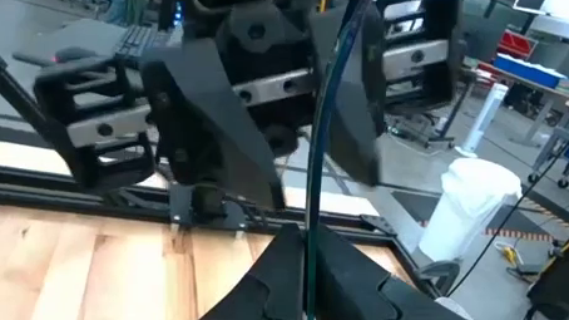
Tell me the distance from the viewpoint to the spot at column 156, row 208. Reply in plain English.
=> In camera coordinates, the spot at column 156, row 208 has a depth of 63.2 centimeters.
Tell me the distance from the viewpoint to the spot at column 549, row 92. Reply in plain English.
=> In camera coordinates, the spot at column 549, row 92 has a depth of 483.4 centimeters.
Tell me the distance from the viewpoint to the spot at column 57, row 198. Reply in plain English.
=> In camera coordinates, the spot at column 57, row 198 has a depth of 58.3 centimeters.
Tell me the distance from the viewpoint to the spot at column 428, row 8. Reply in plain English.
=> In camera coordinates, the spot at column 428, row 8 has a depth of 18.9 centimeters.
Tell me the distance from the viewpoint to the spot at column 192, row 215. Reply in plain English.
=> In camera coordinates, the spot at column 192, row 215 has a depth of 64.7 centimeters.
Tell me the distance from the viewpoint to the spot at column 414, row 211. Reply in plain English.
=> In camera coordinates, the spot at column 414, row 211 has a depth of 298.3 centimeters.
